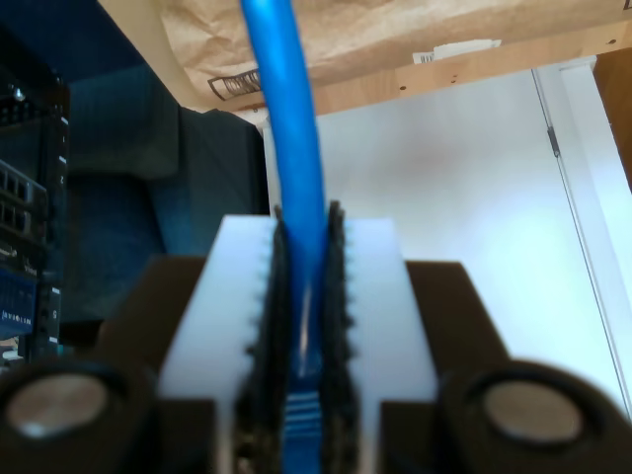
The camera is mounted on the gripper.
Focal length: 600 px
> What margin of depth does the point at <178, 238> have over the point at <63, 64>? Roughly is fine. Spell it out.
Six hundred five millimetres.
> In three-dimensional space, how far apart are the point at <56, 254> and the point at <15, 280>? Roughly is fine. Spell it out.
Fifty-one millimetres.
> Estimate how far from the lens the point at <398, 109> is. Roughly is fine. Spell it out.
One thousand nine hundred ninety-nine millimetres.
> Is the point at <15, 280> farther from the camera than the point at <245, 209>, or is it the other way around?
The point at <245, 209>.
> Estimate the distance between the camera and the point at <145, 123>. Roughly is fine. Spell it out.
One thousand one hundred forty-seven millimetres.
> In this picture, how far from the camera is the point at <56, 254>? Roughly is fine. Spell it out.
Five hundred thirty-two millimetres.
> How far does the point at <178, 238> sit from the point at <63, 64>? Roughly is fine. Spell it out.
Six hundred thirty-one millimetres.
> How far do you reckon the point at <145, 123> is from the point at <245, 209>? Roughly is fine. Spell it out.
Five hundred sixty-five millimetres.
